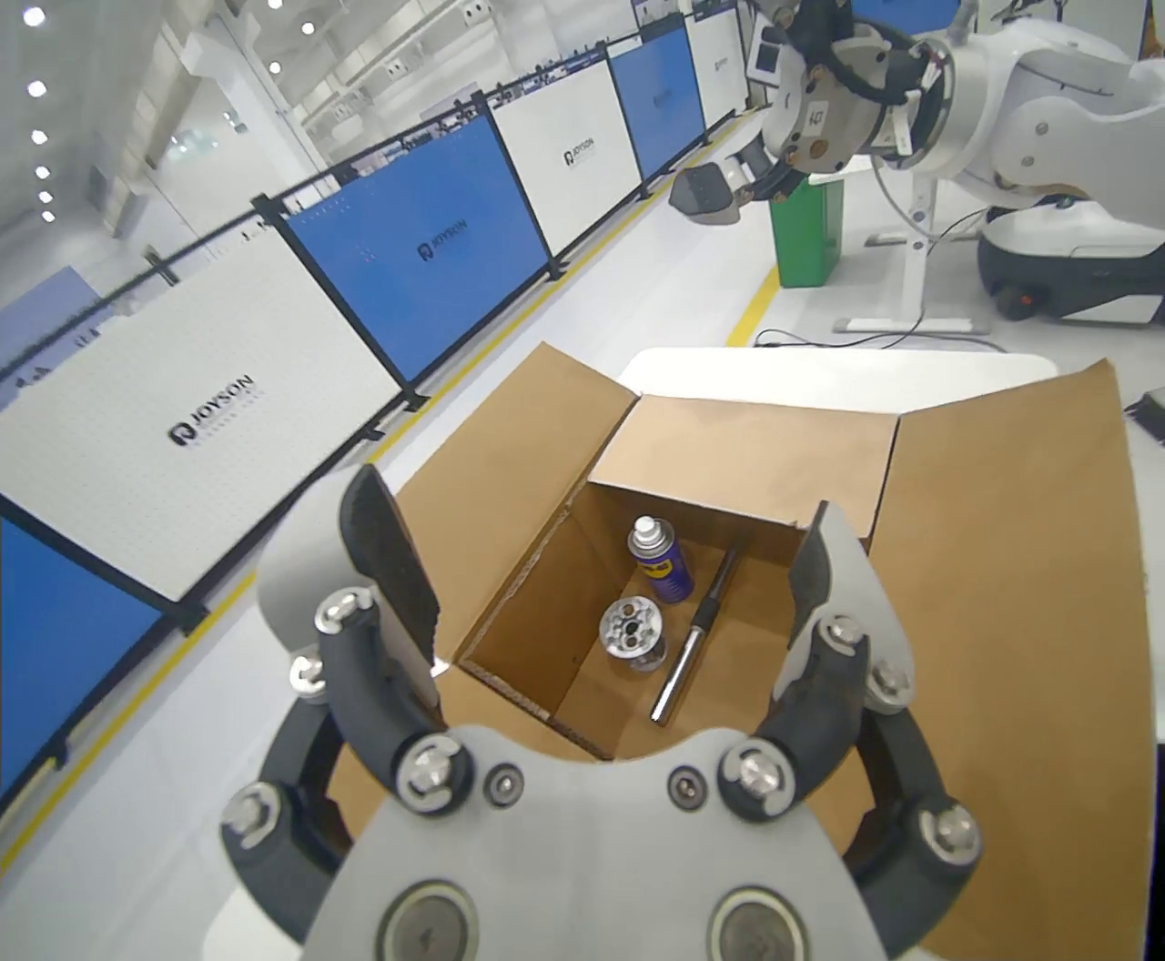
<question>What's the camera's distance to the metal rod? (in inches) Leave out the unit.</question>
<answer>16.1</answer>
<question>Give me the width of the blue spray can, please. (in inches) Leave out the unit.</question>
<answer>1.6</answer>
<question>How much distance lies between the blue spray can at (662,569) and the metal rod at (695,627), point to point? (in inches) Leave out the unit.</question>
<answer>2.6</answer>
